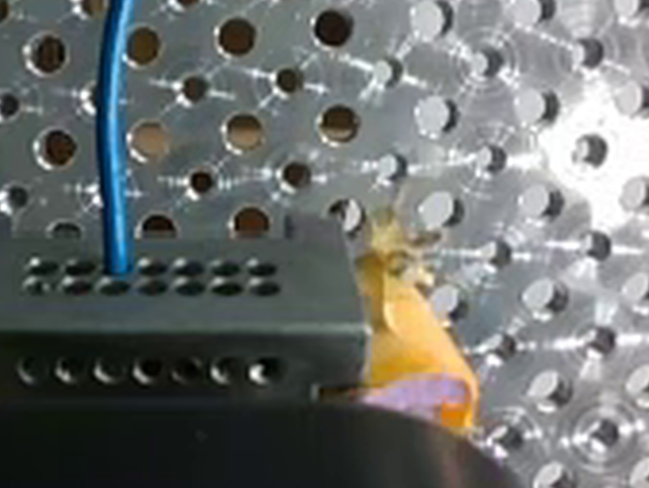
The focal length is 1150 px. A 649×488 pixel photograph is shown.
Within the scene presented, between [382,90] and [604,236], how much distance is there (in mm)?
55

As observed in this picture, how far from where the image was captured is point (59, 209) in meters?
0.240

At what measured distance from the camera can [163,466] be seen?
8.0cm

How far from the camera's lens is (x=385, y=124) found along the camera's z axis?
0.244m

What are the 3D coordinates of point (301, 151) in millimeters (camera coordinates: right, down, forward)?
(-5, -19, 243)

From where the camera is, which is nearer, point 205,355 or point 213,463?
point 213,463

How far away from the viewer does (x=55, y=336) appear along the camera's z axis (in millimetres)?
111

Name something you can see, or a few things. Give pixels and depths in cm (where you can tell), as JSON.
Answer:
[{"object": "black connector", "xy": [151, 301], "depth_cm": 11.5}, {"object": "blue cable", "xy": [120, 13]}]

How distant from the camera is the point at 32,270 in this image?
0.394ft

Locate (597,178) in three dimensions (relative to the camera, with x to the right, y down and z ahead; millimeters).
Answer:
(56, -14, 250)

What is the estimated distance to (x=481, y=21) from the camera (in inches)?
9.54

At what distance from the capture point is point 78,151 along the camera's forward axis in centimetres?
23.8

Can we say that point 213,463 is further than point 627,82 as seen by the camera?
No

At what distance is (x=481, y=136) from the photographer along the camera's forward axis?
24.6 cm

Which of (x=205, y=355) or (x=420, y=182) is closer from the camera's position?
(x=205, y=355)

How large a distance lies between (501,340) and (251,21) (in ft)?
0.283

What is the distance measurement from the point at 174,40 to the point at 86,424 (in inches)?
6.46

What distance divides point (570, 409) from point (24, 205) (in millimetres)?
124
